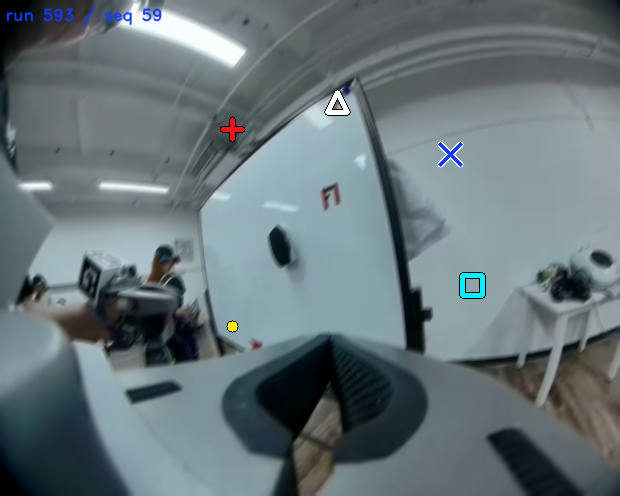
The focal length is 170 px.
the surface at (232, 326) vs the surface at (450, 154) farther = The surface at (450, 154)
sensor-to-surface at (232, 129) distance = 83.7 inches
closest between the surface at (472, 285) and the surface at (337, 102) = The surface at (337, 102)
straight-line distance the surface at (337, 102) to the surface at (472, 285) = 62.5 inches
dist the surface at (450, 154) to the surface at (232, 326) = 82.6 inches
